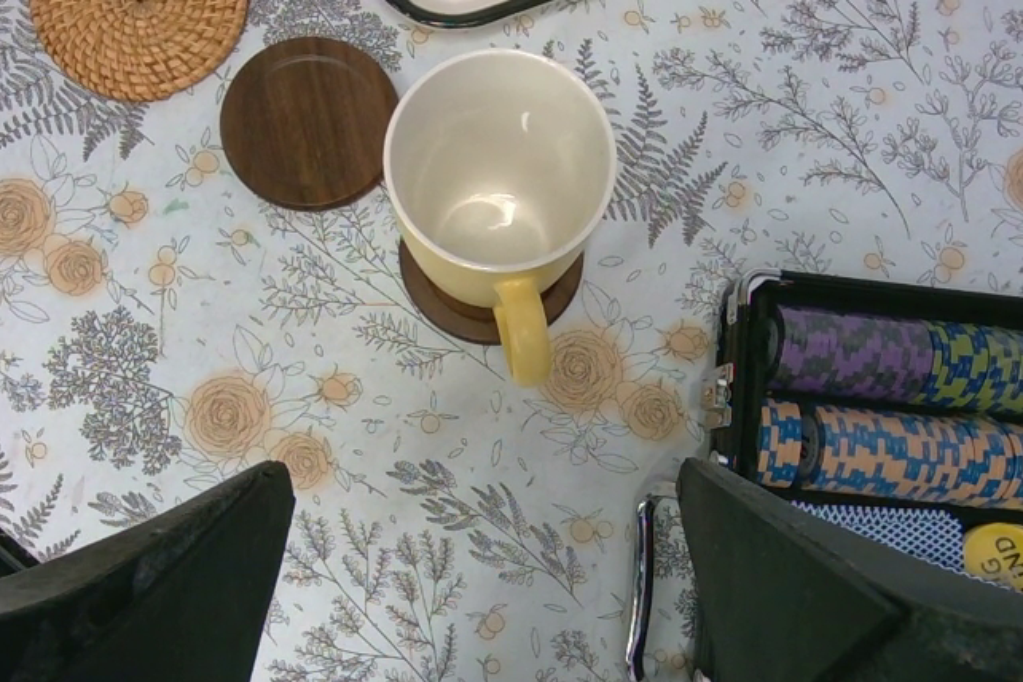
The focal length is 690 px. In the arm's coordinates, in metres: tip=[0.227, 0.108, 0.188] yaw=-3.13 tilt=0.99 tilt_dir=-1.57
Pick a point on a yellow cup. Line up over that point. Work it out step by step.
Yellow cup: pixel (497, 147)
Going straight down, the gripper lands at: (478, 472)
Error right in the picture ≈ 0.008 m
Error up in the picture ≈ 0.136 m
Picture right, in the arm's axes = (cos(yaw), sin(yaw)) = (cos(-3.13), sin(-3.13)) = (-1.000, -0.012)
Picture up, in the arm's axes = (-sin(yaw), cos(yaw)) = (0.012, -1.000)
Move = error right × picture right + error up × picture up = 0.008 × (-1.000, -0.012) + 0.136 × (0.012, -1.000) = (-0.006, -0.136) m
Goal = tip + move = (0.227, 0.108) + (-0.006, -0.136) = (0.221, -0.028) m
Length of the move = √((-0.006)² + (-0.136)²) = 0.136 m
Lined up already (within 0.02 m)? 0.136 ≥ 0.02, so no
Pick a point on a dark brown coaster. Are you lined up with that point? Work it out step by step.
Dark brown coaster: pixel (309, 102)
Going straight down, the gripper lands at: (478, 472)
Error right in the picture ≈ -0.084 m
Error up in the picture ≈ 0.184 m
Picture right, in the arm's axes = (cos(yaw), sin(yaw)) = (cos(-3.13), sin(-3.13)) = (-1.000, -0.012)
Picture up, in the arm's axes = (-sin(yaw), cos(yaw)) = (0.012, -1.000)
Move = error right × picture right + error up × picture up = -0.084 × (-1.000, -0.012) + 0.184 × (0.012, -1.000) = (0.086, -0.183) m
Goal = tip + move = (0.227, 0.108) + (0.086, -0.183) = (0.313, -0.075) m
Length of the move = √(0.086² + (-0.183)²) = 0.202 m
Lined up (within 0.02 m)? 0.202 ≥ 0.02, so no
